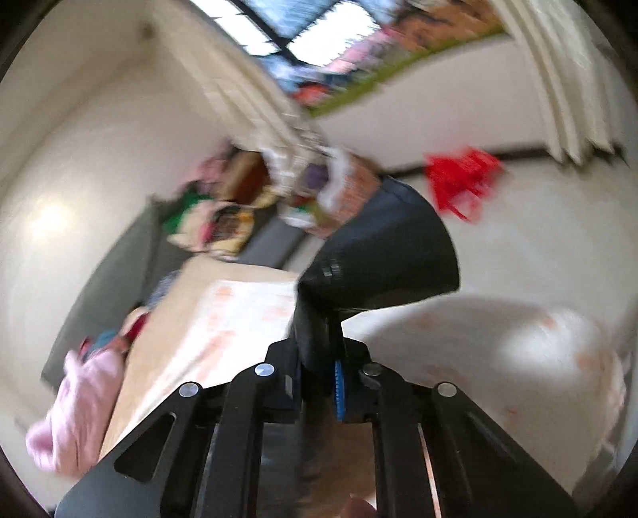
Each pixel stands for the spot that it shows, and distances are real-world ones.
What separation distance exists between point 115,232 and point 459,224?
2409 millimetres

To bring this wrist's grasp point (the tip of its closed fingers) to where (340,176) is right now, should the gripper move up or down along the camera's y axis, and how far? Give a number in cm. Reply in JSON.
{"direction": "up", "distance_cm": 48.3}

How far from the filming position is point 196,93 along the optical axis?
1.739 m

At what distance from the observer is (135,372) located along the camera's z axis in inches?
32.23

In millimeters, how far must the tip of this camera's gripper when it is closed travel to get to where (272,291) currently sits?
353

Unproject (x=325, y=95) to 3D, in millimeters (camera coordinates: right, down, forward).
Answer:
(51, -1093, 1345)

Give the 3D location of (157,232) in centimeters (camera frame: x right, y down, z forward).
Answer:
(-127.7, -23.6, 165.4)

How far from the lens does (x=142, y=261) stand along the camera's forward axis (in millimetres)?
1584

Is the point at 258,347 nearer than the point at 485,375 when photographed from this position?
No

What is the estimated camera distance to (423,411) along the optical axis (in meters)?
0.065

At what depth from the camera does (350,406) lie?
0.219 feet

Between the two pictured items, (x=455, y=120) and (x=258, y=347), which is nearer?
(x=258, y=347)

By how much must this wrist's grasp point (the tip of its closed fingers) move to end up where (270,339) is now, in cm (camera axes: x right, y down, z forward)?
(-7.4, 8.3, 23.4)

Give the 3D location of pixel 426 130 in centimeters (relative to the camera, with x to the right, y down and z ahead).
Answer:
(57.5, -69.6, 107.0)

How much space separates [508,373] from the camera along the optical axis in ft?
0.461

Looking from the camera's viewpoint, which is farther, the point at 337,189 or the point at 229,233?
the point at 229,233

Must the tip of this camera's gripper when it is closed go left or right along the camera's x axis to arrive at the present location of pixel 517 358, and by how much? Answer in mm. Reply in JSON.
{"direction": "right", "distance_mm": 170}

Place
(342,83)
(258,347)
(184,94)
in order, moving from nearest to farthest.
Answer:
(258,347) < (342,83) < (184,94)

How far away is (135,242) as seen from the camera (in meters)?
1.569

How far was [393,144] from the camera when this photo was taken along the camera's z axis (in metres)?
1.265

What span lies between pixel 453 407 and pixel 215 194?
1655mm

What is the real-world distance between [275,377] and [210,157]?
1710 millimetres

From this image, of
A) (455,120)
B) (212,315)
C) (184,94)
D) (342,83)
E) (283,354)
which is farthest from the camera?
(184,94)

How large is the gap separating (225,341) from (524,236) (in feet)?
3.037

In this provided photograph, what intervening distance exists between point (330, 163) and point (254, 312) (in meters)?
1.066

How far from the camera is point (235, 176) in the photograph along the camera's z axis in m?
1.496

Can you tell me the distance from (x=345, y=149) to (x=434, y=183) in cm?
52.8
